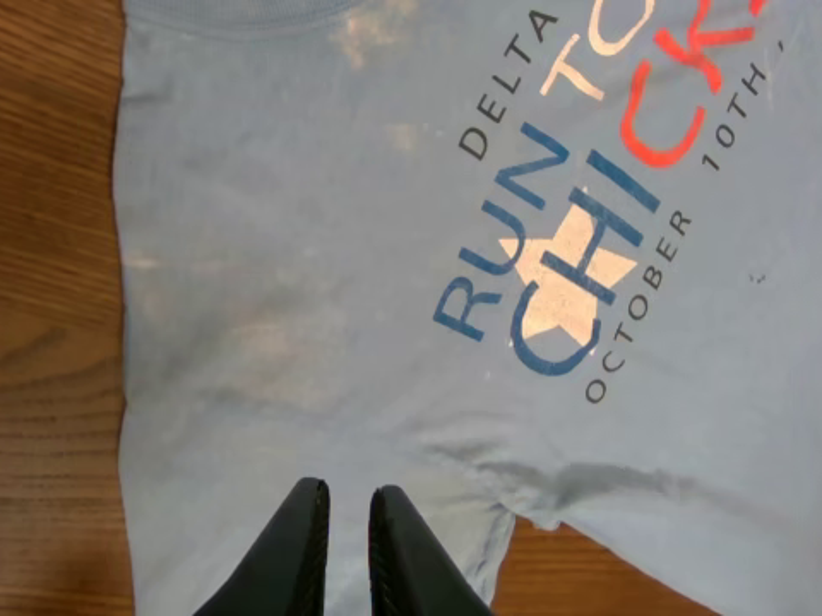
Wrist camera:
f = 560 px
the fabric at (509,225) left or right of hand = Right
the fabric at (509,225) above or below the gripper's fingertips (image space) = Above
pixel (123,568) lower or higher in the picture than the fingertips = Lower
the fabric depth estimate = 27.7 cm
